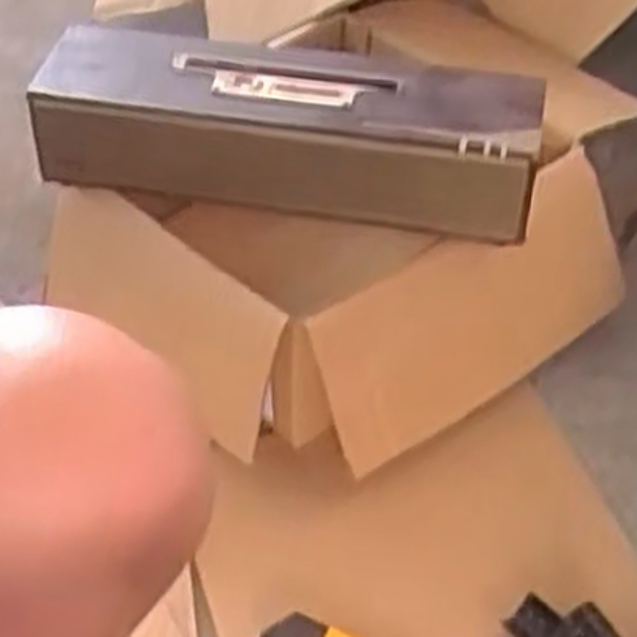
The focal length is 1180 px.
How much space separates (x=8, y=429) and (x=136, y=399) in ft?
0.139

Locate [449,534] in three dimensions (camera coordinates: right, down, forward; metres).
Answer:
(0.089, 0.148, 0.822)

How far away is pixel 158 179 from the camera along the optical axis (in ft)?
2.913

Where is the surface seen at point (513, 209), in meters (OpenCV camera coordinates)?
(0.140, -0.079, 0.862)

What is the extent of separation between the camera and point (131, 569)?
405 millimetres

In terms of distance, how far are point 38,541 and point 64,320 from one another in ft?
0.279

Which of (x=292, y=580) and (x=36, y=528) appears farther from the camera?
(x=292, y=580)

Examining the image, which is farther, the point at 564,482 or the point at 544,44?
the point at 544,44

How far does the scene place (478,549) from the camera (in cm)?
81.4

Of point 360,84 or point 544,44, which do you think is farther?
point 544,44

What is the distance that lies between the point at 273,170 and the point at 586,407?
1.012 ft

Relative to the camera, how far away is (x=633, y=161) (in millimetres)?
1176

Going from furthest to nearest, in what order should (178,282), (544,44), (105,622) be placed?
(544,44) > (178,282) > (105,622)

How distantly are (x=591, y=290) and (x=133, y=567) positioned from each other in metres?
0.643

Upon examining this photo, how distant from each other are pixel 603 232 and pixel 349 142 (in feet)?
0.868

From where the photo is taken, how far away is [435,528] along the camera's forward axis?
0.827 metres

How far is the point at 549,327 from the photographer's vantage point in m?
0.929

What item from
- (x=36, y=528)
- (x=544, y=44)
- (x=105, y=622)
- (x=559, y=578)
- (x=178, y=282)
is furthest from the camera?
(x=544, y=44)

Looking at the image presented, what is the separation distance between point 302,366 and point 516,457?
0.164 meters

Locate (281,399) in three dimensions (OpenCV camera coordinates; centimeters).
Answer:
(-2.8, 5.9, 86.5)

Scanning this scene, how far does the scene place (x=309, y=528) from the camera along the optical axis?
83.3 cm

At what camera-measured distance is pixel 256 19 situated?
1209mm

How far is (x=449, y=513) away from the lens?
83.2 cm
